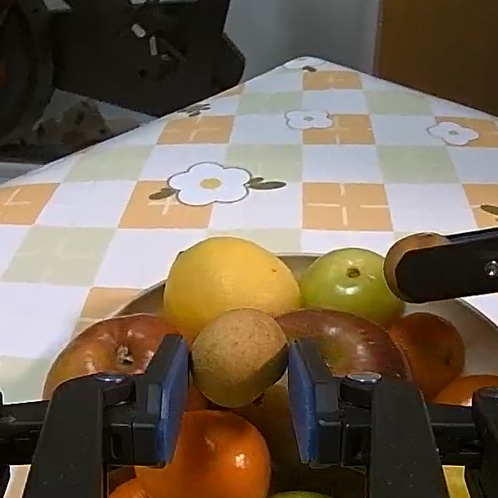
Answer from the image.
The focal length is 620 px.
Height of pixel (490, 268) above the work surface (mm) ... 90
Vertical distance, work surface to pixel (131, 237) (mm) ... 0
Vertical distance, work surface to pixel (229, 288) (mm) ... 50
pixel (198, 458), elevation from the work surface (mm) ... 60
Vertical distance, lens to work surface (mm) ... 199
